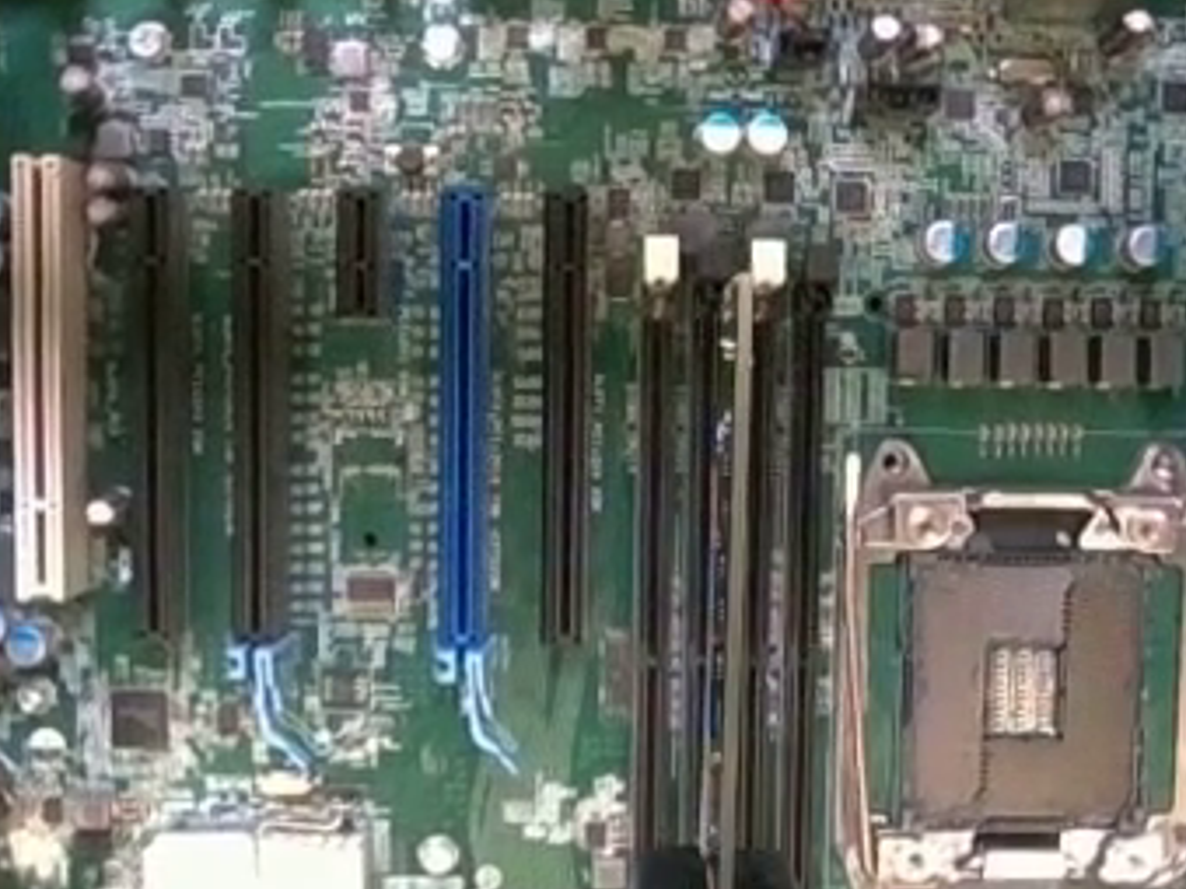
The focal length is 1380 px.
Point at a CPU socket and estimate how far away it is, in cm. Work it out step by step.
Position in the image: (1023, 687)
Edges: (1028, 491), (1028, 883)
Size in the image = 883 - 491 = 392 px
Actual size ≈ 8.2 cm
Depth = focal length * actual size / size in the image = 1380 * 8.2 / 392 = 28.9 cm
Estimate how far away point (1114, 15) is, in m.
0.28
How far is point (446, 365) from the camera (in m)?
0.27
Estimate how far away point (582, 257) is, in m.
0.27
